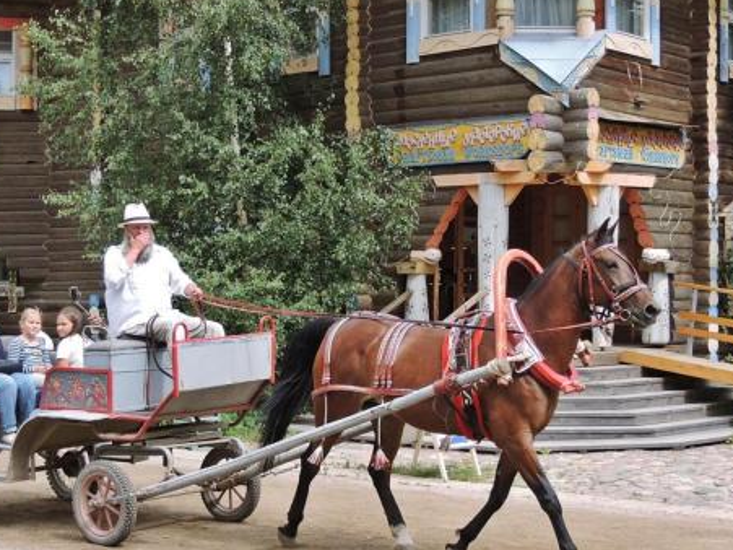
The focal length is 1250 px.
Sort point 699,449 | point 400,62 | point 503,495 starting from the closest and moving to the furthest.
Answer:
1. point 503,495
2. point 699,449
3. point 400,62

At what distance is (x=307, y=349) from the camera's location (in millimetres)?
8944

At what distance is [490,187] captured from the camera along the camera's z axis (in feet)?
51.1

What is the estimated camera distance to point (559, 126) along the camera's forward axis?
50.3ft

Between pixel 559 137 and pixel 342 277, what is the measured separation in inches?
125

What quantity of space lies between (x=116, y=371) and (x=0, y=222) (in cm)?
1377

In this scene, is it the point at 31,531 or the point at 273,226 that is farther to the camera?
the point at 273,226

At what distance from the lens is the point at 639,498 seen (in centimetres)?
1093

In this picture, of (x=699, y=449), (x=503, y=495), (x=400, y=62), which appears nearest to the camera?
(x=503, y=495)

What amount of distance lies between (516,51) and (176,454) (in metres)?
6.42

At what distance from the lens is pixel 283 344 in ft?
51.1

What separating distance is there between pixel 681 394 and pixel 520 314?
8.52m

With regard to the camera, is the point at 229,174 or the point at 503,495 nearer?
the point at 503,495

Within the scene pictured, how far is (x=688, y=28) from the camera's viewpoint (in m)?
17.6

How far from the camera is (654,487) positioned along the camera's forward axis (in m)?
11.5

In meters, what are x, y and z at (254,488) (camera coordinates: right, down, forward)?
(-0.84, 1.60, 9.32)

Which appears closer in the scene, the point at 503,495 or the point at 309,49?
the point at 503,495

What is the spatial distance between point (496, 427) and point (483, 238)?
26.4 feet

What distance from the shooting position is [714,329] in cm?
1740

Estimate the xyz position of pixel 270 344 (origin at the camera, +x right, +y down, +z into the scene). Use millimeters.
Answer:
(-678, 488, 8834)

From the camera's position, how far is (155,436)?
8711 millimetres

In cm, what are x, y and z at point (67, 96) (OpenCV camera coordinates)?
(-379, -225, 1586)

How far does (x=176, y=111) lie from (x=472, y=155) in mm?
3732
